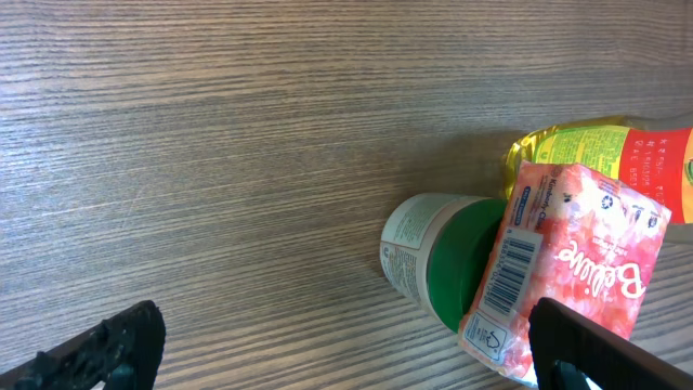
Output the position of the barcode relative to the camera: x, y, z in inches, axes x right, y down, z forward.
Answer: (2.2, 1.2, 4.7)
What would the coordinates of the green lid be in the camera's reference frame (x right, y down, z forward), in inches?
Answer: (1.8, 0.8, 5.5)
